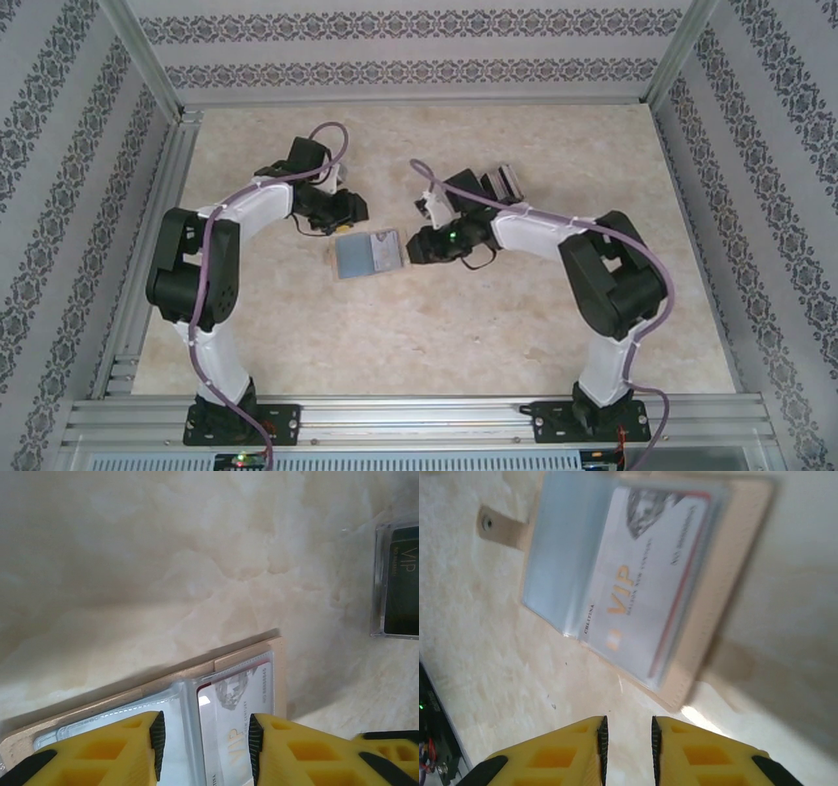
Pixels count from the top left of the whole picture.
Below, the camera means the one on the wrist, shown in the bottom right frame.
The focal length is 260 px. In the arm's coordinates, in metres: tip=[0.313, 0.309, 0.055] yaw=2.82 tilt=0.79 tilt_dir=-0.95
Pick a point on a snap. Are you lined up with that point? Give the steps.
Snap: at (487, 522)
Where the gripper would land if it went straight down: (680, 704)
Gap right in the picture: about -0.127 m
Gap up in the picture: about 0.108 m
Picture right, in the arm's axes = (cos(yaw), sin(yaw)) = (cos(2.82), sin(2.82)) = (-0.949, 0.316)
Picture up, in the arm's axes = (-sin(yaw), cos(yaw)) = (-0.316, -0.949)
Move = gap right * picture right + gap up * picture up = -0.127 * (-0.949, 0.316) + 0.108 * (-0.316, -0.949) = (0.086, -0.143) m
Goal = tip + move = (0.313, 0.309) + (0.086, -0.143) = (0.399, 0.166) m
Length of the move = sqrt(0.086^2 + (-0.143)^2) = 0.167 m
Lined up (within 0.02 m)? 0.167 >= 0.02, so no
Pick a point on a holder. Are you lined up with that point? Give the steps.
Holder: at (727, 570)
Where the gripper would land if it went straight down: (680, 704)
Gap right in the picture: about 0.022 m
Gap up in the picture: about 0.060 m
Picture right, in the arm's axes = (cos(yaw), sin(yaw)) = (cos(2.82), sin(2.82)) = (-0.949, 0.316)
Picture up, in the arm's axes = (-sin(yaw), cos(yaw)) = (-0.316, -0.949)
Move = gap right * picture right + gap up * picture up = 0.022 * (-0.949, 0.316) + 0.060 * (-0.316, -0.949) = (-0.040, -0.050) m
Goal = tip + move = (0.313, 0.309) + (-0.040, -0.050) = (0.273, 0.259) m
Length of the move = sqrt((-0.040)^2 + (-0.050)^2) = 0.064 m
Lined up (within 0.02 m)? 0.064 >= 0.02, so no
